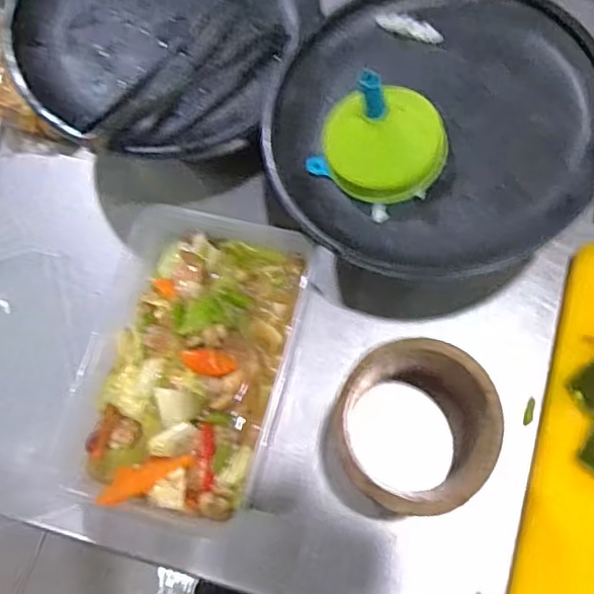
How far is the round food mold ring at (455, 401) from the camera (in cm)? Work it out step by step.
Edges: (414, 338), (414, 517)
Physical size ~ 12.3 cm
Size in pixels = 517 - 338 = 179 px
Focal length ~ 620 px
Distance = focal length * physical size / size in pixels = 620 * 12.3 / 179 = 42.6 cm
